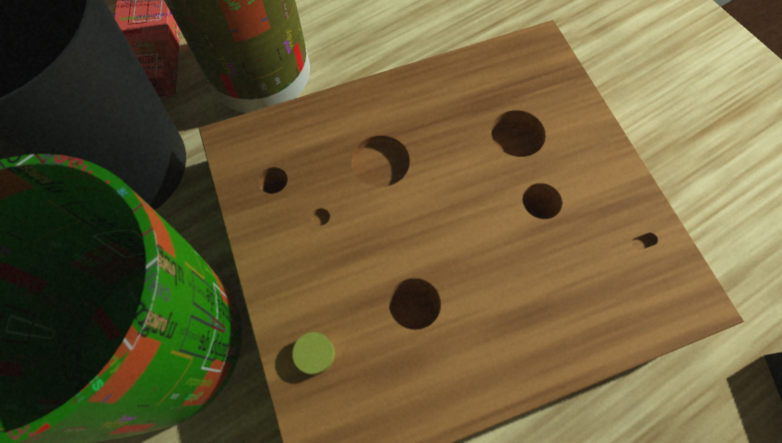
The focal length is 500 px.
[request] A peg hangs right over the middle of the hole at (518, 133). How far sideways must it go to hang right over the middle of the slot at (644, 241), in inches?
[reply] about 3.2 inches
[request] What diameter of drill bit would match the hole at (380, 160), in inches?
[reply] about 1.2 inches
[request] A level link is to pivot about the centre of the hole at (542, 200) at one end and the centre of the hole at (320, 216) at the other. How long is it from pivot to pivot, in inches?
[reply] about 4.3 inches
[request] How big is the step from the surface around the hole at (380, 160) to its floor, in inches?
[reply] about 0.3 inches
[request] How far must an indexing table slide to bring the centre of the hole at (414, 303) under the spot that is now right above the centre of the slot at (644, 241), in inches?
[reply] about 4.5 inches
